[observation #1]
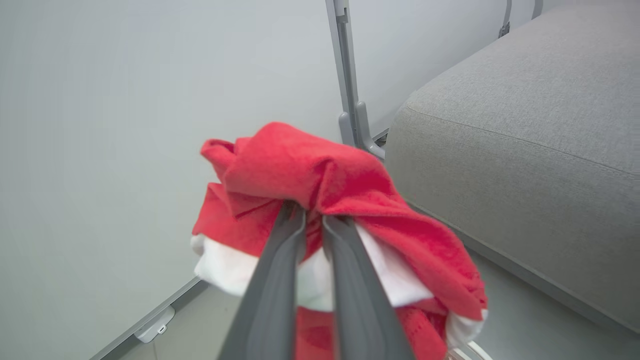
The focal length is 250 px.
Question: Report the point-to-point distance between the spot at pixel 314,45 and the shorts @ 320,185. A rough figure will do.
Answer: 59 cm

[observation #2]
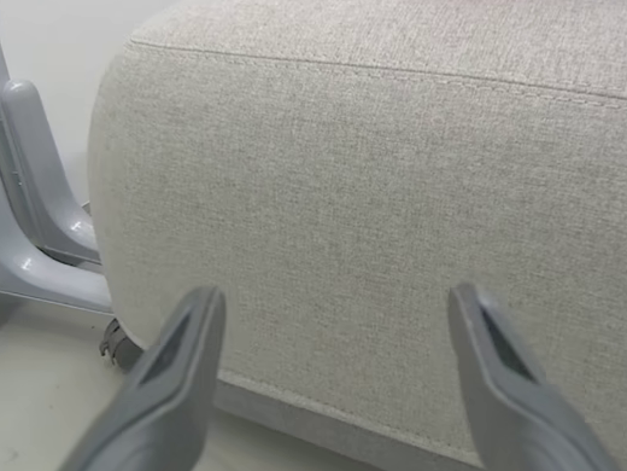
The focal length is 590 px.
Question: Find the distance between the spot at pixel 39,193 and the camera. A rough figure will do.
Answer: 64 cm

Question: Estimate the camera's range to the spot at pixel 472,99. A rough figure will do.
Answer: 27 cm

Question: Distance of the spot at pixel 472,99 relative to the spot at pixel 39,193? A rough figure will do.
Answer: 52 cm

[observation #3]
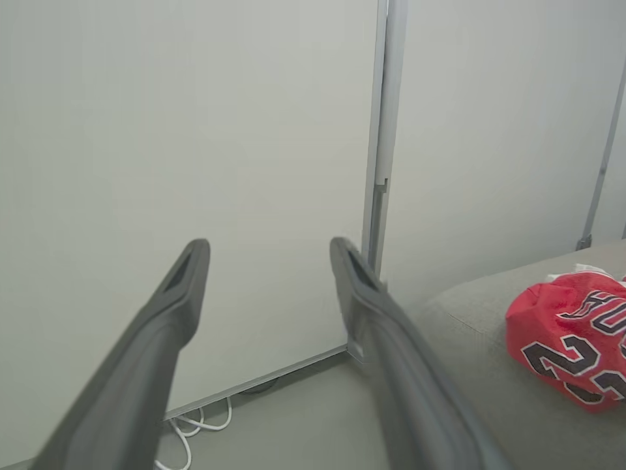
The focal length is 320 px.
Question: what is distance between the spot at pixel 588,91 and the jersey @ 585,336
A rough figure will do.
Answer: 121 cm

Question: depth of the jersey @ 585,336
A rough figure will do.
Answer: 35 cm

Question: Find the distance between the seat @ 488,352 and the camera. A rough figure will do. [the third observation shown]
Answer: 47 cm

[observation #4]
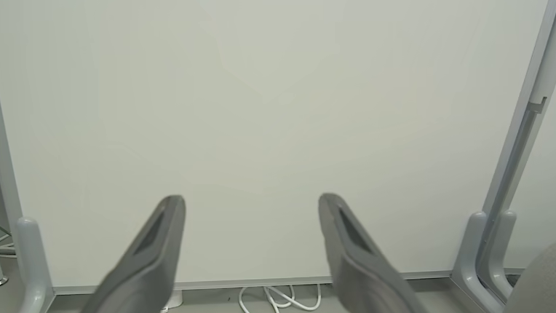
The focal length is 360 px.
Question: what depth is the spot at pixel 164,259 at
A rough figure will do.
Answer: 8 cm

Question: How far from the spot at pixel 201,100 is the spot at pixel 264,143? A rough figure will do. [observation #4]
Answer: 14 cm

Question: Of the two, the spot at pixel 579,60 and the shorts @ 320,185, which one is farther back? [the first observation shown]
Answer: the spot at pixel 579,60

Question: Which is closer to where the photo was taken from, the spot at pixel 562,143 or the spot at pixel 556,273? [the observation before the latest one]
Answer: the spot at pixel 556,273

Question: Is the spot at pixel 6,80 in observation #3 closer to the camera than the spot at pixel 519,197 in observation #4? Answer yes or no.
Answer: yes

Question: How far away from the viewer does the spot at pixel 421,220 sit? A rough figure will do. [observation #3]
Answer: 88 cm

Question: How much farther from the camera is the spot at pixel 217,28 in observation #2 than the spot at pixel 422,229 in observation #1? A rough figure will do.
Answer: 25 cm

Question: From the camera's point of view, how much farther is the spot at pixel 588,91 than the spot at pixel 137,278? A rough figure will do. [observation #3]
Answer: 63 cm

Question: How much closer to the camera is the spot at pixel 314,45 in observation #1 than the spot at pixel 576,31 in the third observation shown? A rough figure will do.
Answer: 42 cm

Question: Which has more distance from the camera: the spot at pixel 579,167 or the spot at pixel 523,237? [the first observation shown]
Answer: the spot at pixel 523,237

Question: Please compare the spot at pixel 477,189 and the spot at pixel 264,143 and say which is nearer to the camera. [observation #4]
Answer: the spot at pixel 264,143

